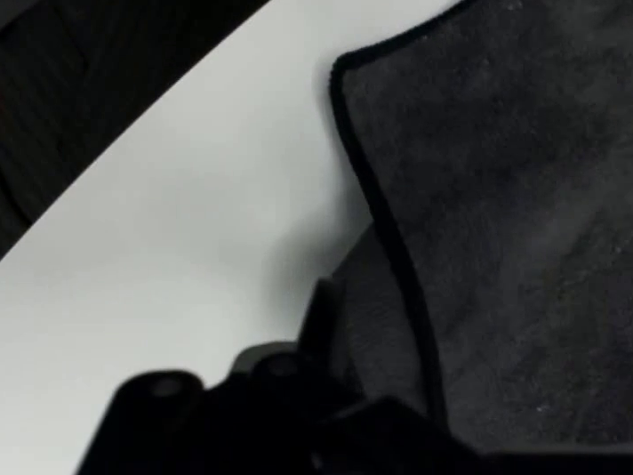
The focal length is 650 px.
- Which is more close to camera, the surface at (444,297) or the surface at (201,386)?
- the surface at (201,386)
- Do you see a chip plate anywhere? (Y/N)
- N
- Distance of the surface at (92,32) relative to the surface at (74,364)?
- 0.896 m
